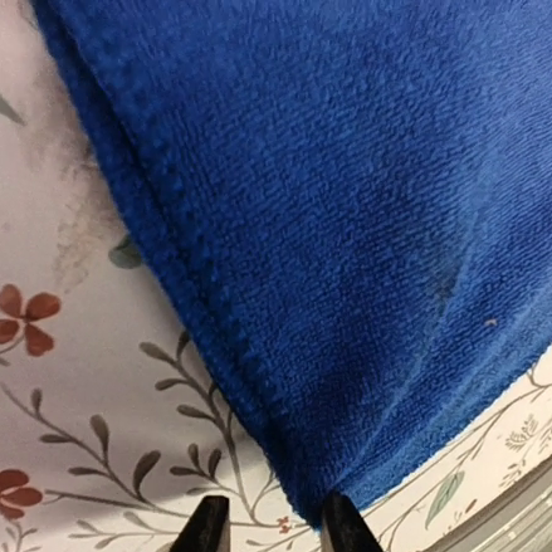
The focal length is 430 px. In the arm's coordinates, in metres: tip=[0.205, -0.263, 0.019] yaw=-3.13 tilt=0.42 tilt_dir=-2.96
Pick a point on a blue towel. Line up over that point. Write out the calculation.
Blue towel: pixel (377, 198)
Going straight down, the gripper lands at: (253, 473)
Offset right in the picture ≈ 0.024 m
Offset up in the picture ≈ 0.071 m
Picture right, in the arm's axes = (cos(yaw), sin(yaw)) = (cos(-3.13), sin(-3.13)) = (-1.000, -0.012)
Picture up, in the arm's axes = (-sin(yaw), cos(yaw)) = (0.012, -1.000)
Move = offset right · picture right + offset up · picture up = 0.024 · (-1.000, -0.012) + 0.071 · (0.012, -1.000) = (-0.023, -0.071) m
Goal = tip + move = (0.205, -0.263) + (-0.023, -0.071) = (0.182, -0.334) m
Distance to move = √((-0.023)² + (-0.071)²) = 0.075 m
Lined up to begin with (within 0.02 m)? 0.075 ≥ 0.02, so no
